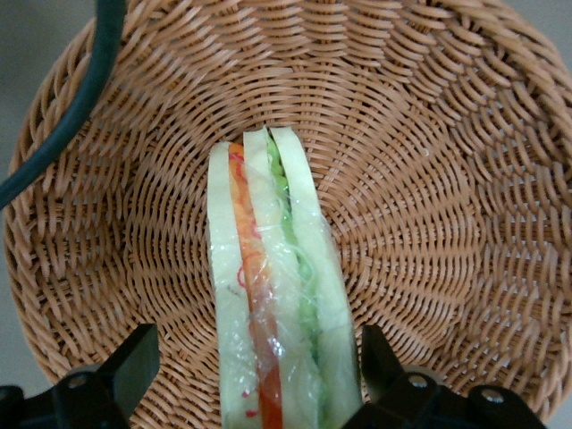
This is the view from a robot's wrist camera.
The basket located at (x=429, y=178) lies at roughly 196 millimetres from the camera.
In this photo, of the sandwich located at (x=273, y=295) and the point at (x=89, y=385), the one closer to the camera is the point at (x=89, y=385).
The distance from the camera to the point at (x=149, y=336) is 140 millimetres.
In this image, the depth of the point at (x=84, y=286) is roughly 196 millimetres.
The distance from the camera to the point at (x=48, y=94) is 159 millimetres.
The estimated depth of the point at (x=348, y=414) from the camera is 118 millimetres.
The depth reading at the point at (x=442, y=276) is 202 millimetres.
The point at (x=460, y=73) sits 166 millimetres from the camera.
